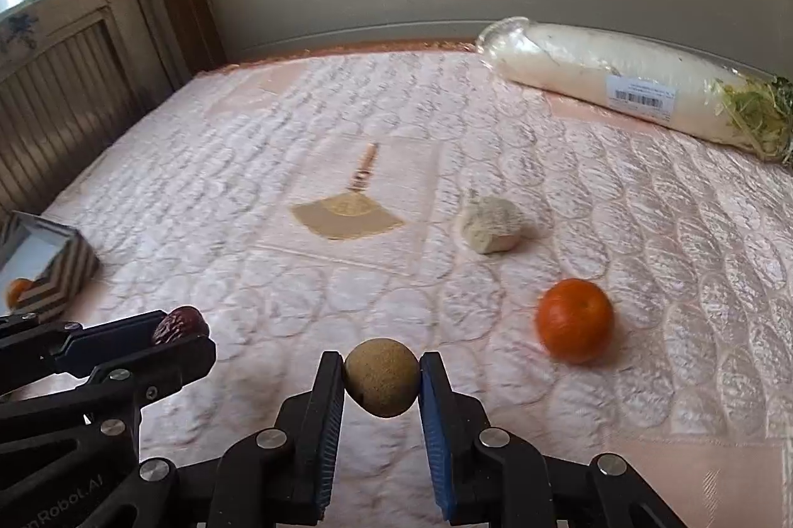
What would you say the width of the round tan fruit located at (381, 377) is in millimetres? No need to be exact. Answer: 24 millimetres.
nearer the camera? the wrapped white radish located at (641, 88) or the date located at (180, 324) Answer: The date.
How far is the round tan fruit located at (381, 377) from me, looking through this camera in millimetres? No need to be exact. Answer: 107 millimetres.
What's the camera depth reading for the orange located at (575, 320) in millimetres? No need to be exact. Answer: 131 millimetres.
